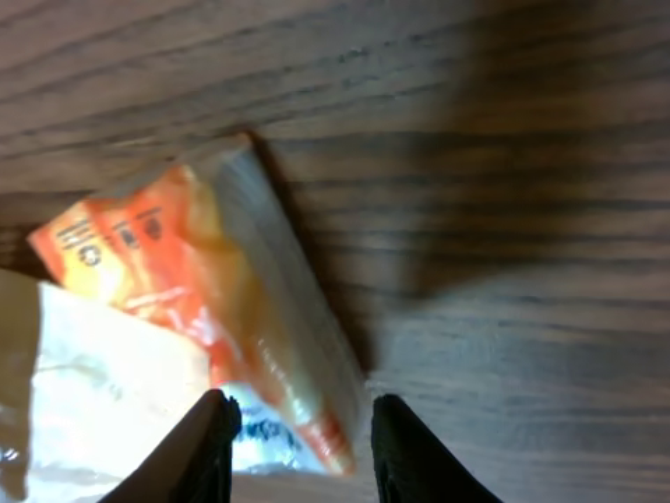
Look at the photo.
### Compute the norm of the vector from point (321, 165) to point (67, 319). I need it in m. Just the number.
0.07

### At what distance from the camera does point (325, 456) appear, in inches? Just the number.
4

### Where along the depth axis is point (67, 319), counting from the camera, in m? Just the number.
0.10

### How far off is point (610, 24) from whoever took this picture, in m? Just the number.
0.08

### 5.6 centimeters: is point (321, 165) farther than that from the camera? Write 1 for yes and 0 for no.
1

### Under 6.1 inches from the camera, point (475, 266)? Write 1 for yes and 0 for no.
1

